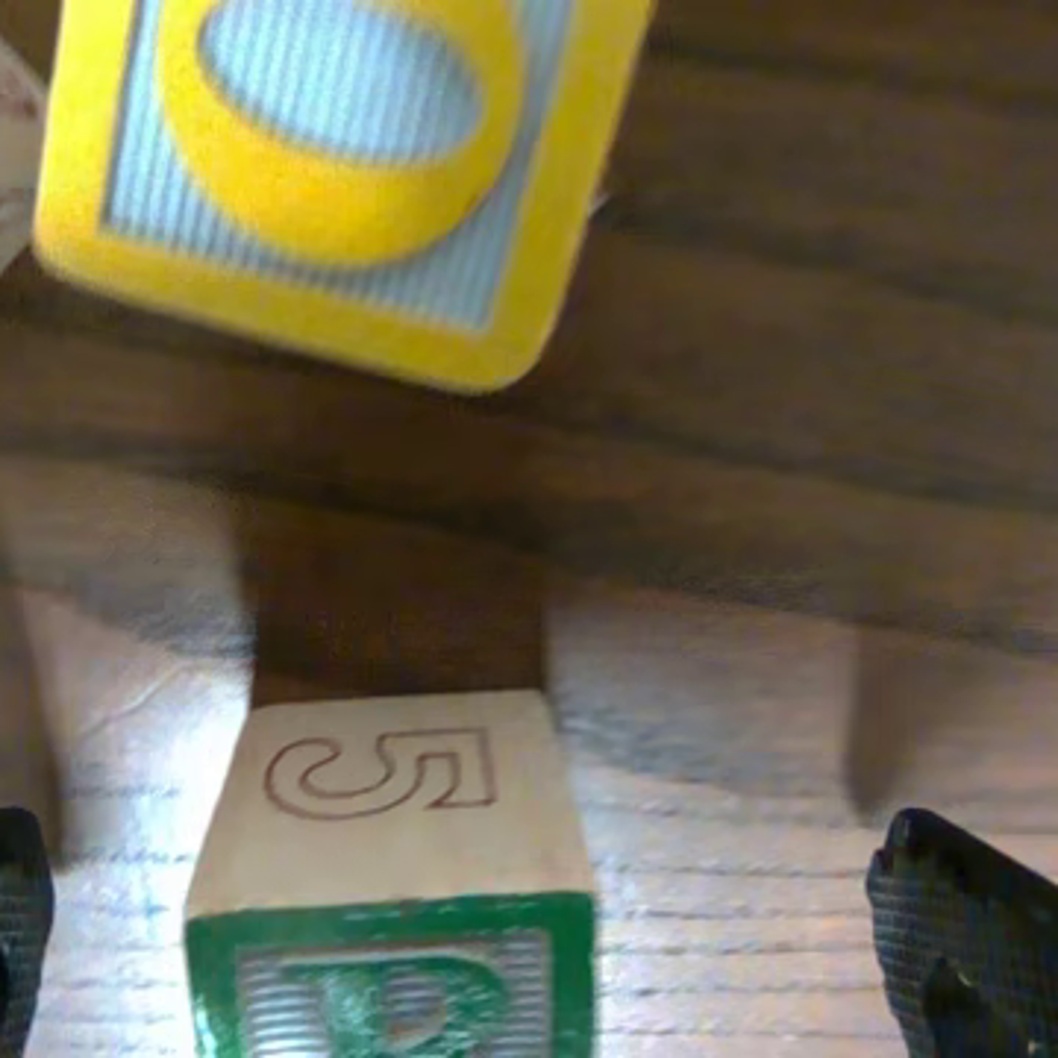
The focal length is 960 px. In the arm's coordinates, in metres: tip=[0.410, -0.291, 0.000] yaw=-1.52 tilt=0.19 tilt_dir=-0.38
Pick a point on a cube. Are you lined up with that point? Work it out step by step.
Cube: pixel (392, 906)
Where the gripper would land: (440, 837)
Error right in the image ≈ -0.005 m
Error up in the image ≈ 0.014 m (measured in the arm's xy plane; from this camera angle, the point appears below the landing spot)
Image right, in the arm's axes = (cos(yaw), sin(yaw)) = (cos(-1.52), sin(-1.52)) = (0.051, -0.999)
Image up, in the arm's axes = (-sin(yaw), cos(yaw)) = (0.999, 0.051)
Move = error right · image right + error up · image up = -0.005 · (0.051, -0.999) + 0.014 · (0.999, 0.051) = (0.014, 0.006) m
Goal = tip + move = (0.410, -0.291) + (0.014, 0.006) = (0.424, -0.285) m
Length of the move = √(0.014² + 0.006²) = 0.015 m
Lined up (within 0.02 m)? 0.015 < 0.02, so yes
